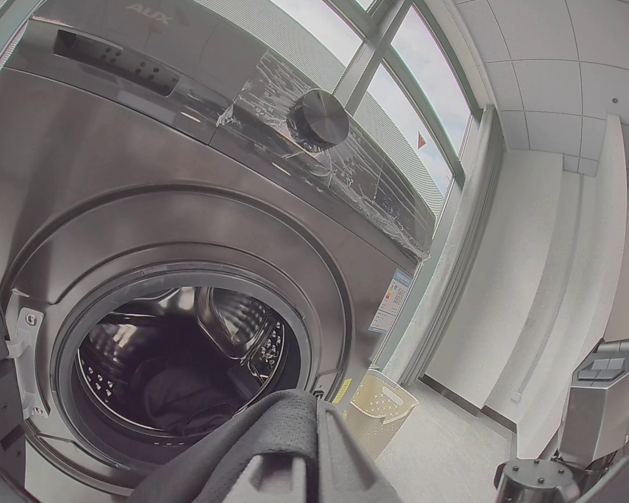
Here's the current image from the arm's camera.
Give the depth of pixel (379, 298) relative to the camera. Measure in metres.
0.35
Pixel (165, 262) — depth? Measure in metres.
0.18
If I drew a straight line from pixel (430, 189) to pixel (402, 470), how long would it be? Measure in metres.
1.91
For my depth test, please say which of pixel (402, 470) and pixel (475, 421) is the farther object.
pixel (475, 421)
